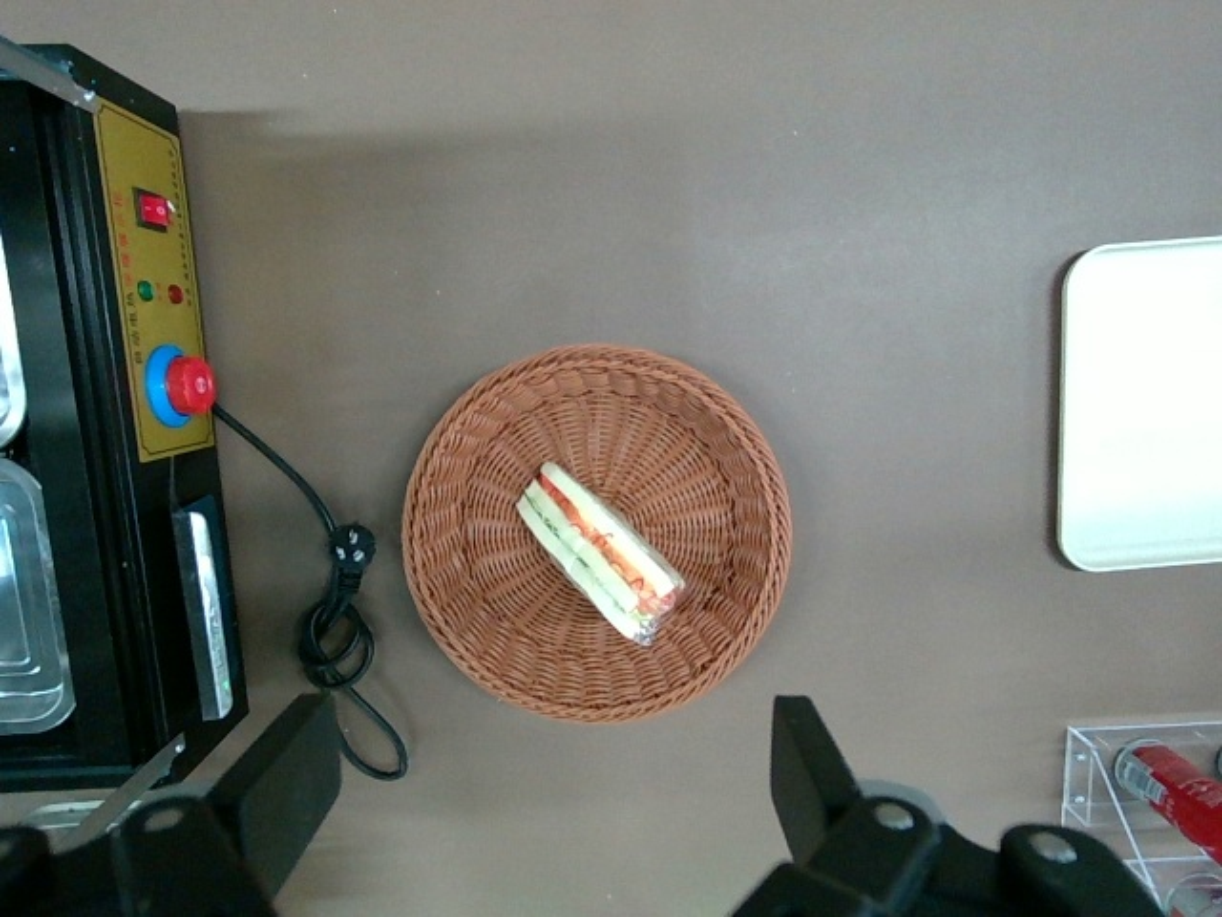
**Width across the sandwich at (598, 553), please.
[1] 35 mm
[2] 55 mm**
2

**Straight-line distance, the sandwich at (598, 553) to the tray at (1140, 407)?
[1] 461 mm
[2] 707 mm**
1

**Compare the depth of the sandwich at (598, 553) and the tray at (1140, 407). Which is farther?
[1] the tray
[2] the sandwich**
1

